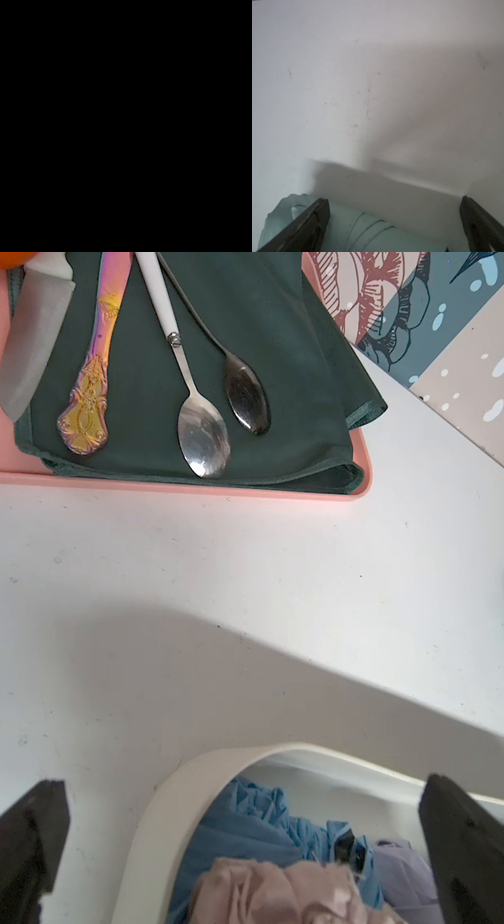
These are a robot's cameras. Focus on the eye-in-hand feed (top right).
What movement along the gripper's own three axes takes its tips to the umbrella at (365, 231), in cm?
left 1.8, down 1.2, back 0.9
